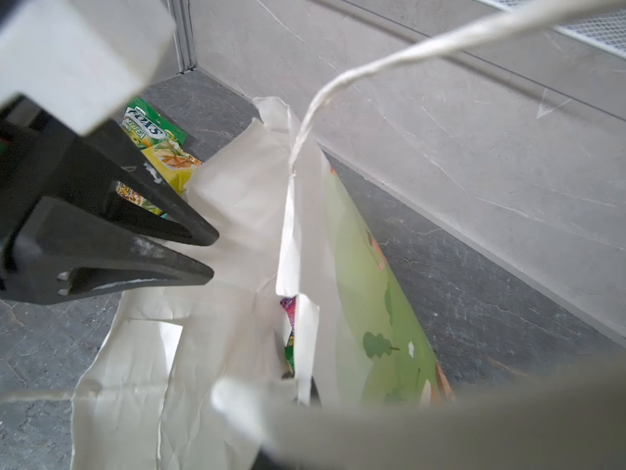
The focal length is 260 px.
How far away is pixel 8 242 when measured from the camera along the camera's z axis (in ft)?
0.266

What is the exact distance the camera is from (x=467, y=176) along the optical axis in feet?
1.489

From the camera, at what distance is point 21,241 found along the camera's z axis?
0.271 feet

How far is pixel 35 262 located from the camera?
8.9 centimetres

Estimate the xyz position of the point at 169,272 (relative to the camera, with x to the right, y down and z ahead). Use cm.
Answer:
(-7.5, 1.8, 13.2)

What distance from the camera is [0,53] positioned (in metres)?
0.048

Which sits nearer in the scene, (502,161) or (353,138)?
(502,161)

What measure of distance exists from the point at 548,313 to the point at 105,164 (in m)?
0.574

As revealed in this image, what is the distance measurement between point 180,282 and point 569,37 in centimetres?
46.2

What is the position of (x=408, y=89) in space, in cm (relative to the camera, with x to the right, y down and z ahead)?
(15.4, -22.1, 43.5)

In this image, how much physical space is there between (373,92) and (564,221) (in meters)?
0.348

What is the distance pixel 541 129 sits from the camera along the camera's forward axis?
36.8 centimetres

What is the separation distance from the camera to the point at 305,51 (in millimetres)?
501

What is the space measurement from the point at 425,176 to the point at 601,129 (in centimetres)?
21.3

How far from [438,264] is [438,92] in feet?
0.825

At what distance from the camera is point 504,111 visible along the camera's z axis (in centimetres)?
38.1

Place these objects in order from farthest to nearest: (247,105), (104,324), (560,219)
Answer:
(247,105), (560,219), (104,324)

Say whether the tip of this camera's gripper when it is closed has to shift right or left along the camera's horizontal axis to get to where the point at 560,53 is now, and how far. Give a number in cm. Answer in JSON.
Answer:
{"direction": "right", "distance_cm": 29.3}

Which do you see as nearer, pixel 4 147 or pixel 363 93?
pixel 4 147

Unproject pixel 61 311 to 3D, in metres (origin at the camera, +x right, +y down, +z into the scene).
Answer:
(-0.299, 0.085, 0.295)

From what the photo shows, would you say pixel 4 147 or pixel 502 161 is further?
pixel 502 161

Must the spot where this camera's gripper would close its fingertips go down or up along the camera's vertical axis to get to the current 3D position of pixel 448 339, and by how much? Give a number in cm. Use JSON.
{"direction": "down", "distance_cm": 8.4}

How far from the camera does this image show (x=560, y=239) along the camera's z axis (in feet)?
1.398

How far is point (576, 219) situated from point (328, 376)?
0.485 meters

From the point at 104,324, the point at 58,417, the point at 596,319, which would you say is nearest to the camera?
the point at 58,417

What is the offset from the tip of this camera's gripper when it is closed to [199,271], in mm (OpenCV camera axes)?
(-57, -32, 48)

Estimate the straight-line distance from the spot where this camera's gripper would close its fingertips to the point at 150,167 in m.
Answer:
0.119
